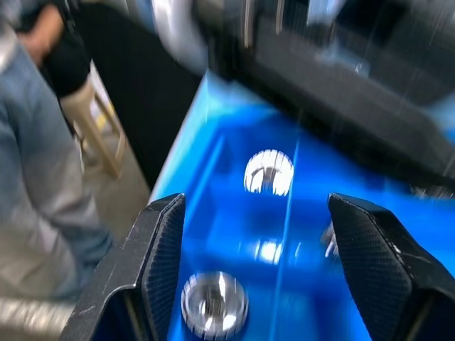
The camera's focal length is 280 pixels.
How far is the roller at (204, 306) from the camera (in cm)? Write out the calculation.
Real size ≈ 3.5 cm
Edge pixels: (180, 306), (247, 306)
Size in the image = 247 − 180 = 67 px
Depth = focal length × real size ÷ size in the image = 280 × 3.5 ÷ 67 = 14.6 cm
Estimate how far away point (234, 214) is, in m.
0.192
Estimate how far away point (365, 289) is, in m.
0.076
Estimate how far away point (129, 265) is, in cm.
6.3
